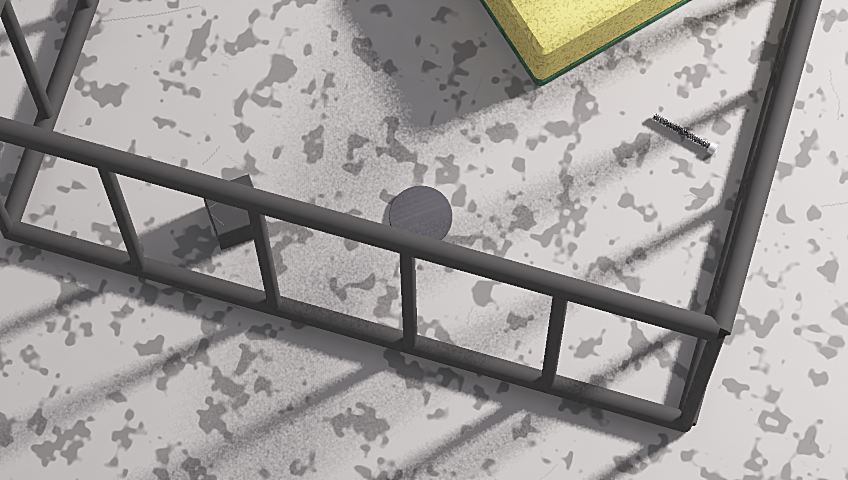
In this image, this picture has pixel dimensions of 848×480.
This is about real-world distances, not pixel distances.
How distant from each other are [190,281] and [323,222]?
0.136m

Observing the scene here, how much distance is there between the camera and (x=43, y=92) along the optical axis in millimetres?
1019

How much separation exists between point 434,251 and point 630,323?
0.152m

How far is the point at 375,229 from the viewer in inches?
35.33

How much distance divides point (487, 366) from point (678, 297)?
0.078m

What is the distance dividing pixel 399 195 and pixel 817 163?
0.520ft

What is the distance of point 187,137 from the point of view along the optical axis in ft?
3.441

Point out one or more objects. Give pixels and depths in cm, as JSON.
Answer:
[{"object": "bolt", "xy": [687, 134], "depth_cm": 104.4}]

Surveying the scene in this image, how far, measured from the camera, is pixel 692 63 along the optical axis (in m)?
1.057

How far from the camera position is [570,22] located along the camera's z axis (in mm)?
1023

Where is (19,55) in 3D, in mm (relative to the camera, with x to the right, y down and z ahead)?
(-143, -65, 979)

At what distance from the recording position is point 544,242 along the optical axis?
3.398ft

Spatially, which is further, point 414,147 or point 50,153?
point 414,147

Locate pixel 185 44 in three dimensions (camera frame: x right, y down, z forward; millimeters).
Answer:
(-91, -75, 1060)

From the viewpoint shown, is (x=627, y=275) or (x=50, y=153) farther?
(x=627, y=275)

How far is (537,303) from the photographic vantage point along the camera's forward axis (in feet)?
3.374

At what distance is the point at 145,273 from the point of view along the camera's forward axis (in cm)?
102.4
